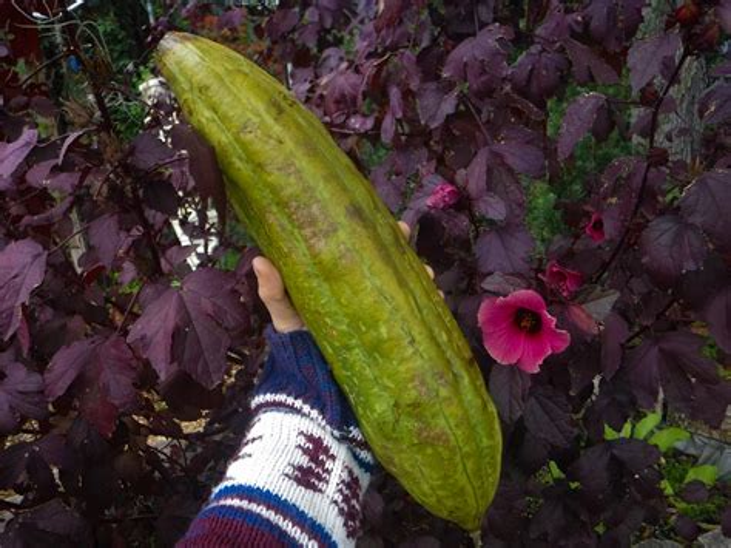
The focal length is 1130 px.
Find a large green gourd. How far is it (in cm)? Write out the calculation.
Pixel: (347, 278)
Opposite edges: (176, 33), (486, 505)
Apparent span = √((486 − 176)² + (505 − 33)²) = 565 px
Actual span ≈ 48.4 cm
Depth = focal length × actual span ÷ apparent span = 1130 × 48.4 ÷ 565 = 96.8 cm
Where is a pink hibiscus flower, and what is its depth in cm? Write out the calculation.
Pixel: (520, 329)
Opposite edges: (480, 306), (557, 352)
Apparent span = √((557 − 480)² + (352 − 306)²) = 90 px
Actual span ≈ 8.1 cm
Depth = focal length × actual span ÷ apparent span = 1130 × 8.1 ÷ 90 = 101.7 cm
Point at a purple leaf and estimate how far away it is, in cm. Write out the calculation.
Pixel: (192, 328)
Opposite edges: (154, 368), (235, 278)
Apparent span = √((235 − 154)² + (368 − 278)²) = 121 px
Actual span ≈ 10.7 cm
Depth = focal length × actual span ÷ apparent span = 1130 × 10.7 ÷ 121 = 99.9 cm
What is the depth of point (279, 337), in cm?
106.0
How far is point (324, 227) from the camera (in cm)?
95.8
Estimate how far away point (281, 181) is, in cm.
95.8
